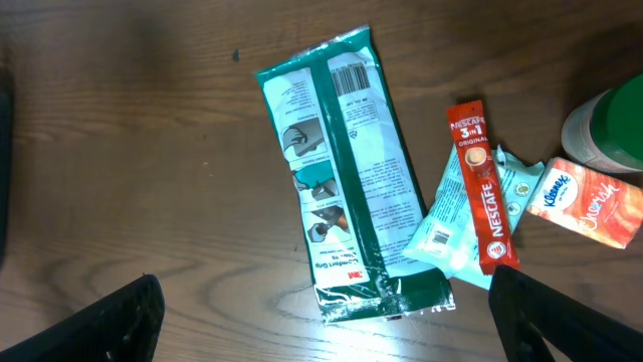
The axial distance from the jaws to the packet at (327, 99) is 28.0 cm.
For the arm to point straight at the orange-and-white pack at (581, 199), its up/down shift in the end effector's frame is 5.6 cm down.
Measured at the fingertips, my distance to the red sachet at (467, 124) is 25.7 cm.
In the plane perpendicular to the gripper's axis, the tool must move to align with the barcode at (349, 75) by 3.0 cm to the right and 2.8 cm up.
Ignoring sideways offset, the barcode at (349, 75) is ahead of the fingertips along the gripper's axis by 28.9 cm.
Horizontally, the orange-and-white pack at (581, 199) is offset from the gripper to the right.
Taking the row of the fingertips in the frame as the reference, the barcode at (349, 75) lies above it.
